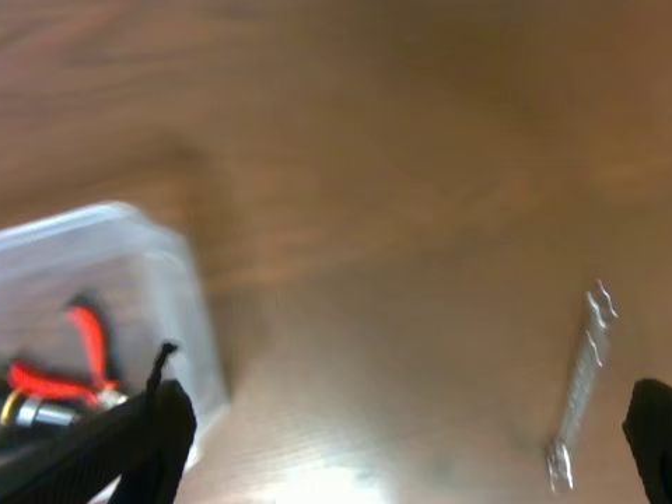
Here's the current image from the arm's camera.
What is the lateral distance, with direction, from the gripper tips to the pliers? That's 30.4 cm to the left.
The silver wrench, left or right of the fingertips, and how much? 16.6 cm to the right, approximately.
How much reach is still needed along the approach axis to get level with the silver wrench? Approximately 26.1 cm.
